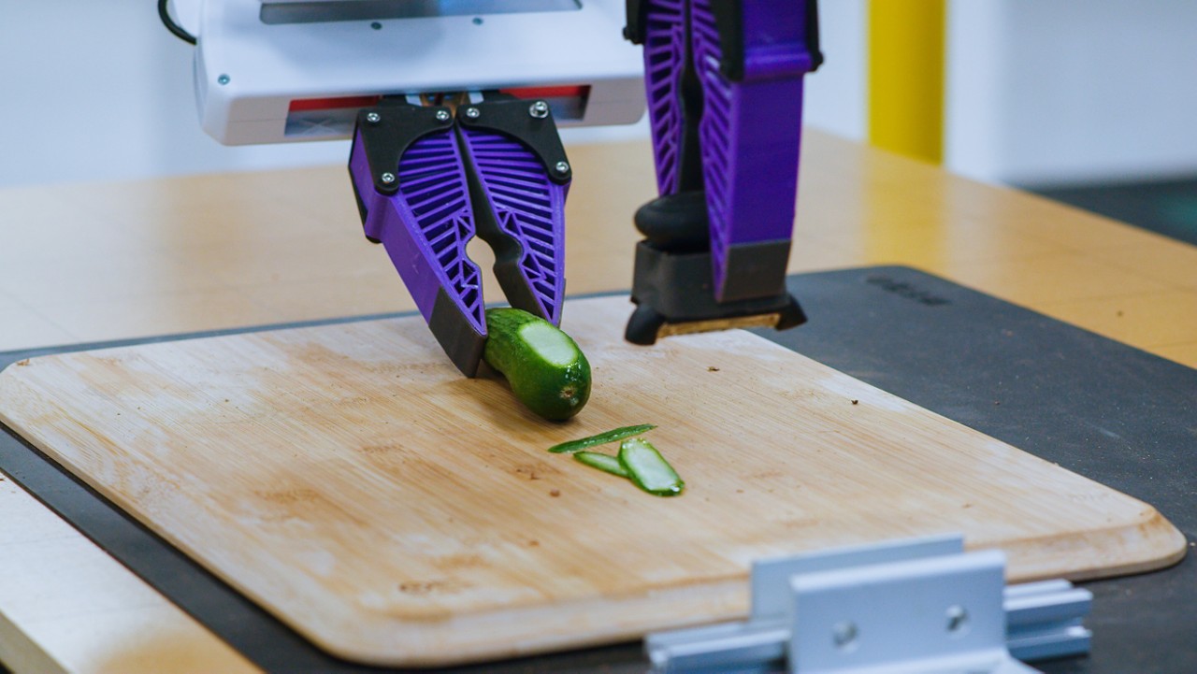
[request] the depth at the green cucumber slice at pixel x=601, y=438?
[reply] 1.077 m.
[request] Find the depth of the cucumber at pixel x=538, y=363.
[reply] 1.089 m.
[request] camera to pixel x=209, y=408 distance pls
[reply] 1.128 m.
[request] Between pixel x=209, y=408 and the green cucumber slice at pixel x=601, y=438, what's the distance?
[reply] 0.179 m.
